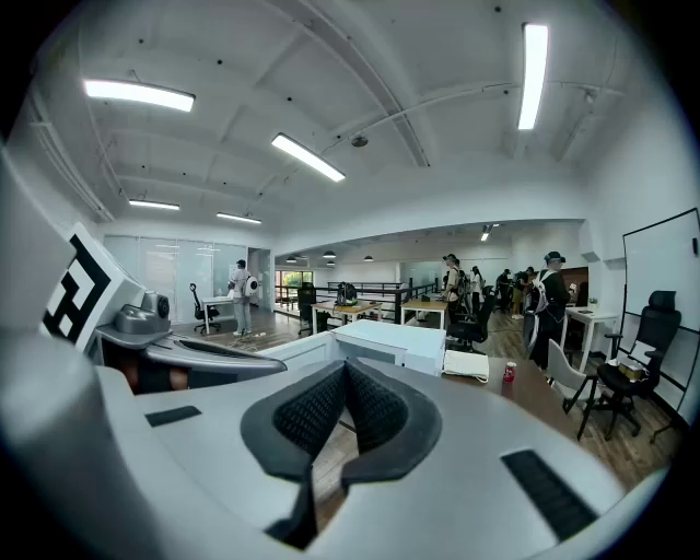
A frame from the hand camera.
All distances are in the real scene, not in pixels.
### Kindly provide the distance between the point at (300, 268) and the point at (419, 359).
about 16.8 ft

### What's the depth of the point at (300, 268) in this frame?
about 17.2 ft

### Does the point at (329, 272) appear deeper in the image than the point at (418, 194)? Answer yes or no.
yes

### Tell me how far it is between the point at (481, 325) and the point at (407, 339).
about 7.4 ft

### I need to know which of the point at (407, 339) and the point at (434, 160) is farther from the camera.
the point at (434, 160)

### Range to the point at (419, 359)?
about 1.5 ft

### please estimate depth for the point at (481, 325)
about 6.4 ft

### If I drew a straight line from the point at (329, 272) to the point at (434, 160), how long would it be?
about 13.7 ft

